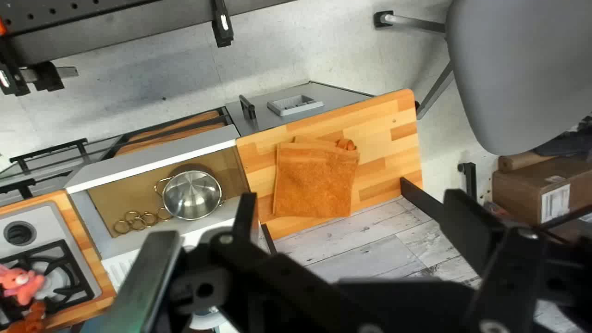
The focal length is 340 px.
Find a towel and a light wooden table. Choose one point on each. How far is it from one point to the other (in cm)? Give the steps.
Towel: pixel (317, 180), depth ≈ 73.0 cm
Light wooden table: pixel (379, 115), depth ≈ 73.2 cm
Difference across the image ≈ 19.4 cm
Depth difference = 73.2 − 73.0 = 0.2 cm
Total distance = √(difference across the image² + depth difference²) = √(19.4² + 0.2²) = 19.4 cm
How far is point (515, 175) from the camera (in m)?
1.545
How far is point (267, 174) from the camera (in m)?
0.706
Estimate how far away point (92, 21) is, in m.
0.430
